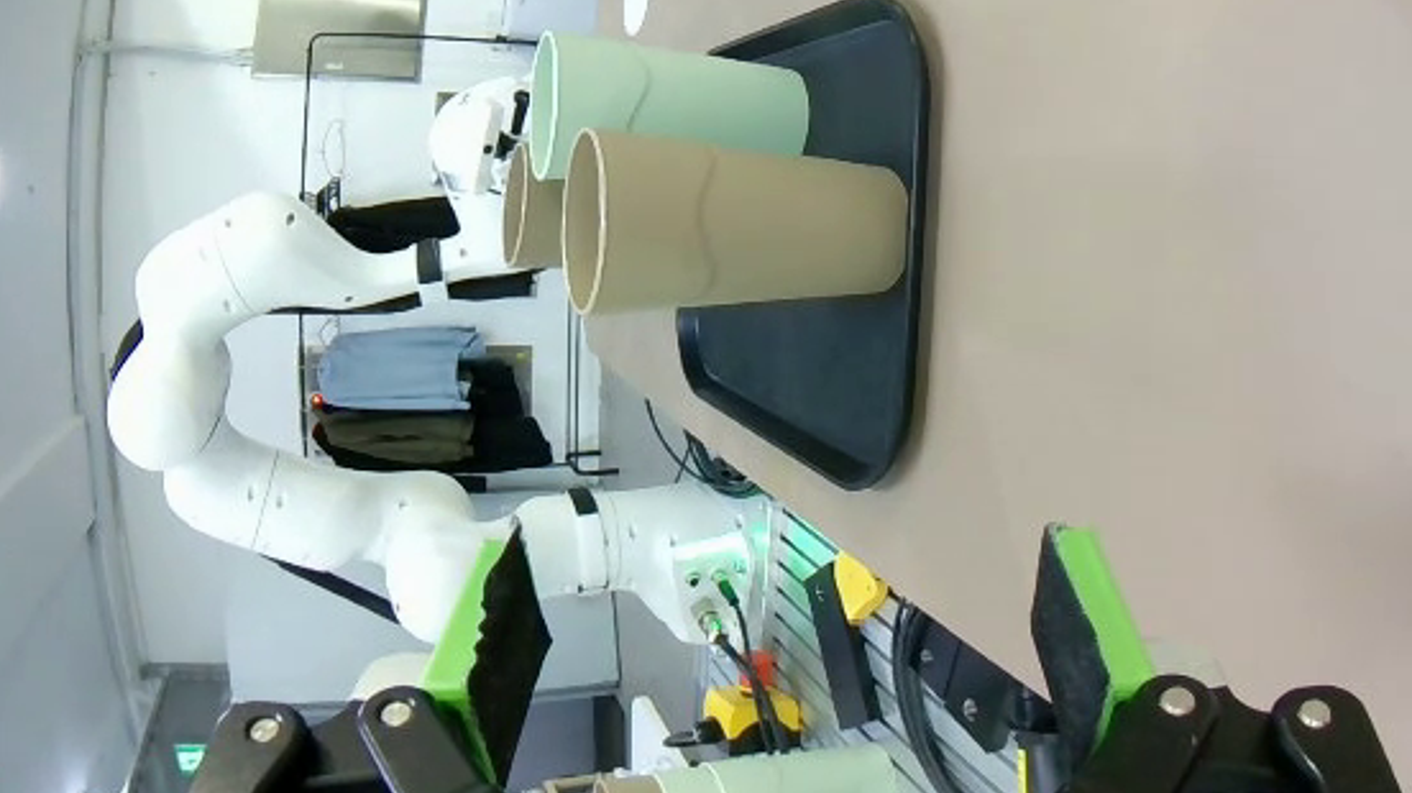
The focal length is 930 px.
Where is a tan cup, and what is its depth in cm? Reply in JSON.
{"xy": [674, 221], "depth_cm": 39.1}
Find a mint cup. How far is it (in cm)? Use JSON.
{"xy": [594, 85], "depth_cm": 48.6}
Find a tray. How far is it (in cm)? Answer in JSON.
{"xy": [817, 374], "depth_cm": 54.4}
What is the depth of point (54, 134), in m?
3.018
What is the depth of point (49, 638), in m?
2.729
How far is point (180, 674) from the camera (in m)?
3.868
